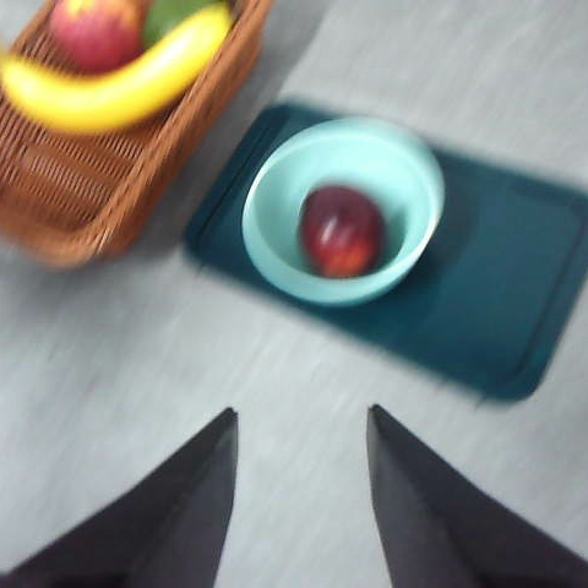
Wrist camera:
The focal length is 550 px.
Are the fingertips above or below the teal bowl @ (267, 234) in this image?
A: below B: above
A
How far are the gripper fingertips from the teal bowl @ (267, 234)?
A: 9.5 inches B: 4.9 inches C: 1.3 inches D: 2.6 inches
A
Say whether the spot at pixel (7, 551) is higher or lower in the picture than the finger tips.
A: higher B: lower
B
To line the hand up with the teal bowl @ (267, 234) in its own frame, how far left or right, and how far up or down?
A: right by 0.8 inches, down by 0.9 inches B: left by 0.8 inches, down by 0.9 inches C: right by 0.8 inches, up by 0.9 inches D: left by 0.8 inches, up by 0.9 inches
B
